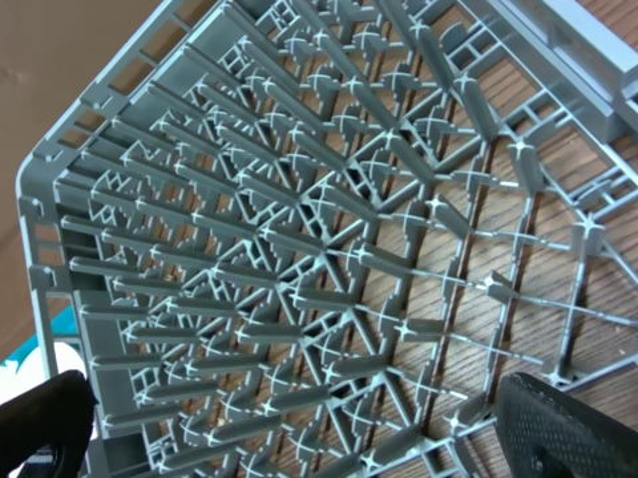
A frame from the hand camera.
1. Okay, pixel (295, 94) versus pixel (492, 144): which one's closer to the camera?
Pixel (492, 144), it seems.
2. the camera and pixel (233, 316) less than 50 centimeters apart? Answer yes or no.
yes
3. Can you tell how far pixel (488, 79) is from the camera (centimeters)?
Estimated at 32.9 centimeters.
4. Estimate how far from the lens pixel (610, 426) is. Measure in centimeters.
Depth: 7.0 centimeters.
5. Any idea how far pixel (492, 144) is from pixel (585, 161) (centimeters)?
Estimated: 5.9 centimeters.
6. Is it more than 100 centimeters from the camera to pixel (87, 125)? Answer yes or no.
no
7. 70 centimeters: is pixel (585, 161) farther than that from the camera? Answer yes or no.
no
